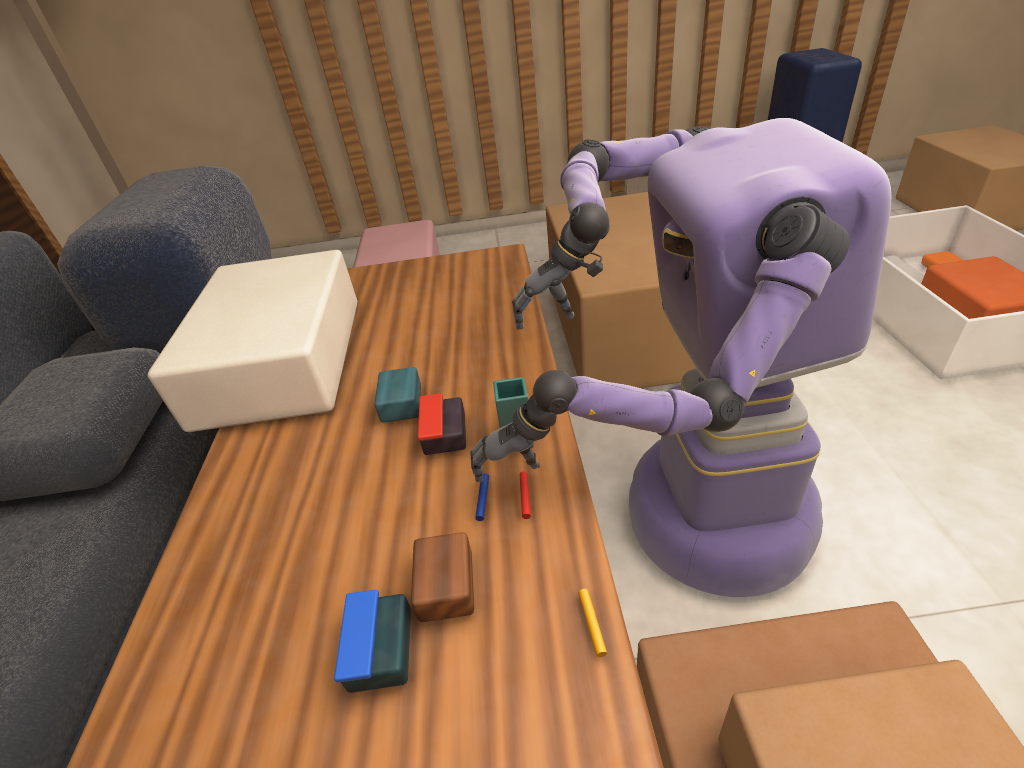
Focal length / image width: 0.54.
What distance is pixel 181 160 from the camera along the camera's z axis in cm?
340.4

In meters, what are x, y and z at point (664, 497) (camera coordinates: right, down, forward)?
(0.464, 0.345, 1.714)

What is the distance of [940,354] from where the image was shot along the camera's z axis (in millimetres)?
2241

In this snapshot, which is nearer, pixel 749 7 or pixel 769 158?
pixel 769 158

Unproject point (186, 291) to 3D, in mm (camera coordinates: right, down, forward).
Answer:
(-1011, -287, 1749)

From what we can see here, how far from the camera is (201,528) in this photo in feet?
3.512

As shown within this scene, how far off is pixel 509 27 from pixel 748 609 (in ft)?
10.251

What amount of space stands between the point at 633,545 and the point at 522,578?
100.4cm

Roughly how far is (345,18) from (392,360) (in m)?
2.574

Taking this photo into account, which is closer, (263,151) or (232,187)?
(232,187)

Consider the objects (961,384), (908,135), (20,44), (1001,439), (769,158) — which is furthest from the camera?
(908,135)

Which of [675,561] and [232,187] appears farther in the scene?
[232,187]

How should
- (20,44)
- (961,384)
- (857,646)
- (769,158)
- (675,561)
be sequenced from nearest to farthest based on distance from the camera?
(769,158) < (857,646) < (675,561) < (961,384) < (20,44)

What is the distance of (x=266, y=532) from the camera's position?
104.6 centimetres

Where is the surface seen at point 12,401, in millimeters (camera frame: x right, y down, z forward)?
(-1385, 49, 1561)

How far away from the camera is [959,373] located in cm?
225.1

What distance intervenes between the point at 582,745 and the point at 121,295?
1771mm

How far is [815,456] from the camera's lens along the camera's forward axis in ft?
4.768

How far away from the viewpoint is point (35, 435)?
1431mm

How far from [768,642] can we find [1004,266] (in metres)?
2.244

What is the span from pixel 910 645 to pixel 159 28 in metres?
4.085

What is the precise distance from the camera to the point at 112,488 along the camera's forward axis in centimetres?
151.0

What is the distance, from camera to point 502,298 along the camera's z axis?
5.283 feet
